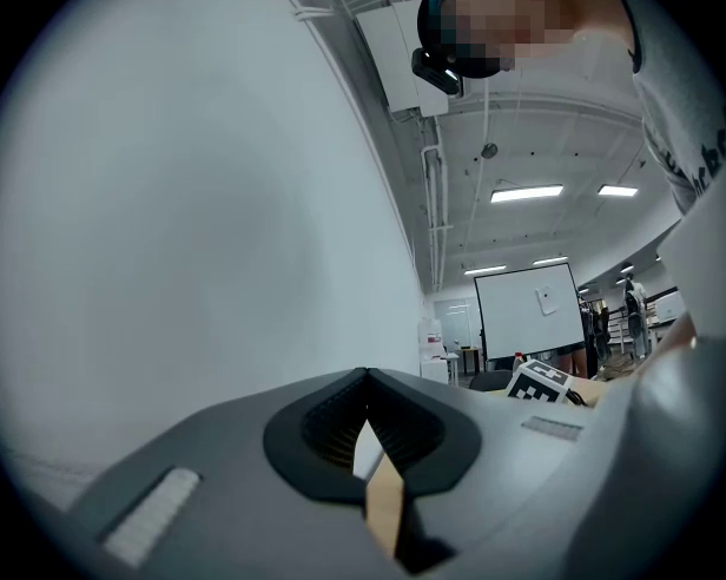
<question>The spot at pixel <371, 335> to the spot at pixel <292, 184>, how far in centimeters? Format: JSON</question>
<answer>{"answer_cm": 44.2}</answer>
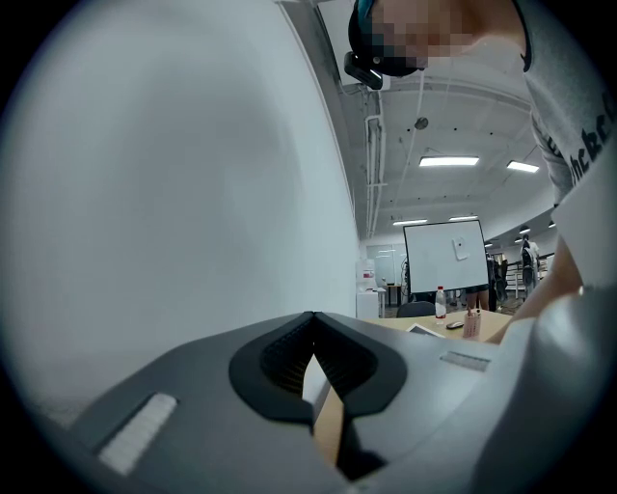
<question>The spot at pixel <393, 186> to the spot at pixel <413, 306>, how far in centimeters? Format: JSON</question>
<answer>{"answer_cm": 366.1}</answer>
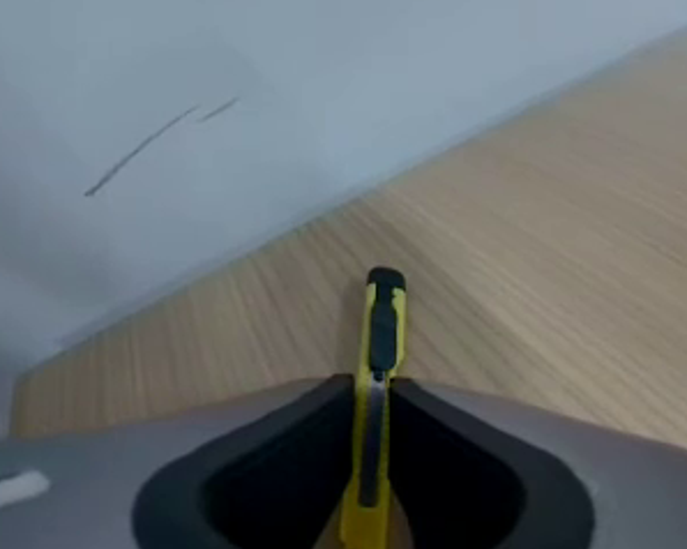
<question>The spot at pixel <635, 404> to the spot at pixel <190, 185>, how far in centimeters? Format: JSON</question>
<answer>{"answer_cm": 22.9}</answer>
